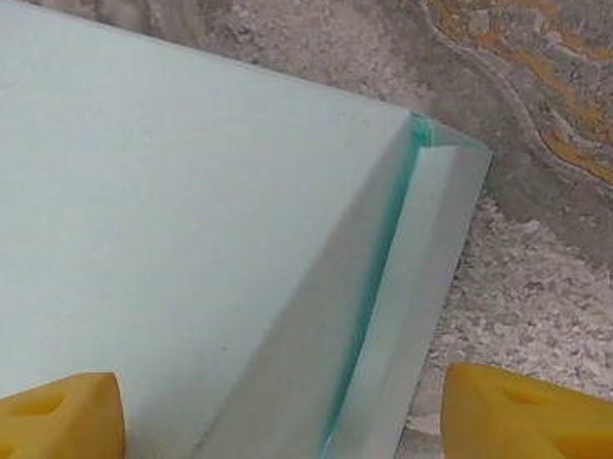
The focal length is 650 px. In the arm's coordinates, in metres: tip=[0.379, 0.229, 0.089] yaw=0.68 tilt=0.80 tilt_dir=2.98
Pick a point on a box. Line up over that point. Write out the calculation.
Box: at (75, 222)
Spot straight below the gripper: (396, 356)
Gap right in the picture ≈ -0.052 m
Gap up in the picture ≈ 0.027 m
Picture right, in the arm's axes = (cos(yaw), sin(yaw)) = (cos(0.68), sin(0.68)) = (0.778, 0.629)
Picture up, in the arm's axes = (-sin(yaw), cos(yaw)) = (-0.629, 0.778)
Move = gap right * picture right + gap up * picture up = -0.052 * (0.778, 0.629) + 0.027 * (-0.629, 0.778) = (-0.057, -0.012) m
New position = tip + move = (0.379, 0.229) + (-0.057, -0.012) = (0.322, 0.217) m
Length of the move = sqrt((-0.057)^2 + (-0.012)^2) = 0.058 m
Lined up to begin with (within 0.02 m)? 0.058 >= 0.02, so no
